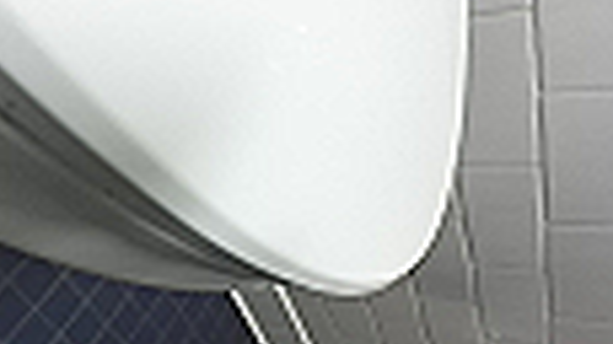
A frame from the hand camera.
Prompt: Is the spot at [341, 325] or the spot at [422, 303] the nearer one? Reply in plain English.
Response: the spot at [422, 303]

Prompt: Check whether the distance from the camera to the spot at [470, 249] exceeds 10 inches. Answer yes or no.
Response: Yes

Prompt: What's the range from the camera to the spot at [497, 266]? Measure in inches. Roughly is fine. Reply in plain English.
Response: About 24 inches.

Prompt: How far does the camera sit from the spot at [13, 319]? Measure in inches. Roughly is fine. Reply in plain English.
Response: The camera is 20 inches from the spot at [13, 319].

Prompt: depth of the spot at [212, 335]
Measure in inches. Roughly is fine. Reply in plain English.
Response: I'd say 33 inches.

Prompt: What depth does the camera see the spot at [583, 131] at? Measure in inches. Roughly is fine. Reply in plain English.
Response: Estimated at 18 inches.

